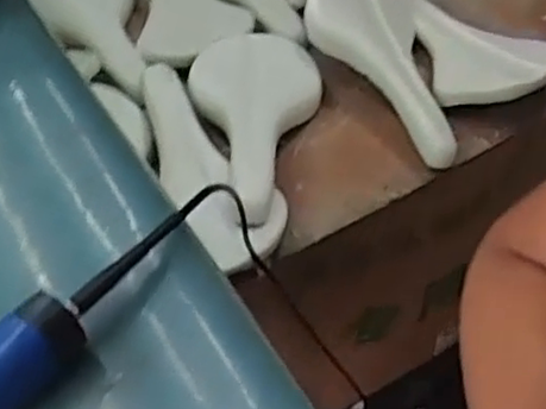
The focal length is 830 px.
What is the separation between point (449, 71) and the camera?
88.4 cm

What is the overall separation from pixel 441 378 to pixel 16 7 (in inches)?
31.46

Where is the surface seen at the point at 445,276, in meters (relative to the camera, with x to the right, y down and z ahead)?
(0.213, 0.089, 1.021)

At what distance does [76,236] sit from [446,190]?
0.381m

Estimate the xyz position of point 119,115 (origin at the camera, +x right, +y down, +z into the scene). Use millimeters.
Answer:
(-157, -91, 866)

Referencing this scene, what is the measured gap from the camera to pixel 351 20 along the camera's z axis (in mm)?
904

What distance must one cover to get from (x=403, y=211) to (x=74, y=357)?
17.89 inches

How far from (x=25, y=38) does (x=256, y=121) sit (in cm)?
25.7

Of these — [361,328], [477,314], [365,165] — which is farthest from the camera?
[361,328]

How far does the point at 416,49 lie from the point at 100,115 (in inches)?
16.95

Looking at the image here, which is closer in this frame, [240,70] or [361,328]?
[240,70]

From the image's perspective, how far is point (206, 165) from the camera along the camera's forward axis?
836 mm

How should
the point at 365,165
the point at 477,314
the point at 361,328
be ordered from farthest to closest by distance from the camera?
1. the point at 361,328
2. the point at 365,165
3. the point at 477,314

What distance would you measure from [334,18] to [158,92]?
0.206 metres

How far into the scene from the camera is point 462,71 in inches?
34.78

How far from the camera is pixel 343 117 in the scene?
35.64 inches

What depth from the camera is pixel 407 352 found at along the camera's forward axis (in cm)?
118.7

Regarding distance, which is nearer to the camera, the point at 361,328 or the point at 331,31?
the point at 331,31

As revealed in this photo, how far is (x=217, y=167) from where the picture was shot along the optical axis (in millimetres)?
828

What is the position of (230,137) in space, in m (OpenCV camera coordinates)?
(-0.045, -0.072, 0.887)

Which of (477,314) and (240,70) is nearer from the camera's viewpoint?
(477,314)

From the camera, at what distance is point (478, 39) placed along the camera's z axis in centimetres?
93.0

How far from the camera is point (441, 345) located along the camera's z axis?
1.214 m
